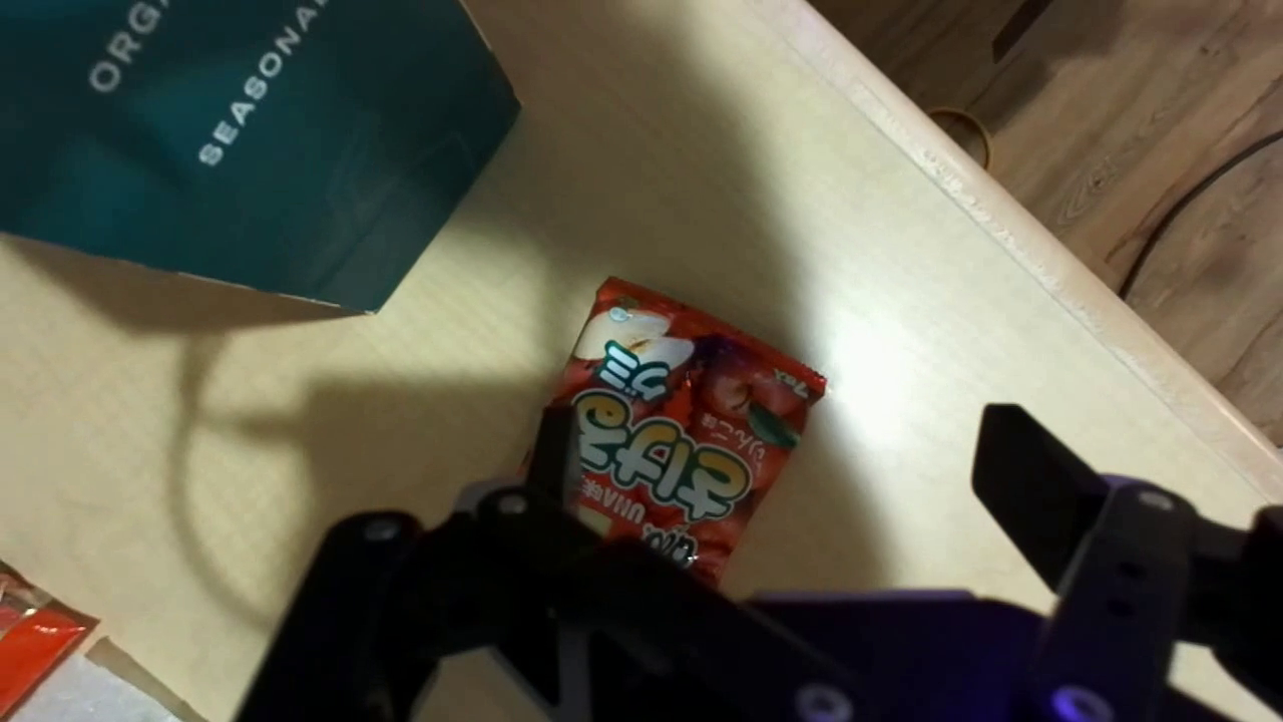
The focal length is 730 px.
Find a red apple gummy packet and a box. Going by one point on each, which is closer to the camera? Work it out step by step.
Red apple gummy packet: at (693, 399), depth ≈ 29.4 cm
Box: at (252, 138), depth ≈ 18.4 cm
Depths: 18.4 < 29.4
Closer: box
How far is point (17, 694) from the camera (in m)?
0.289
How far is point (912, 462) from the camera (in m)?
0.311
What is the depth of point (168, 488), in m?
0.313
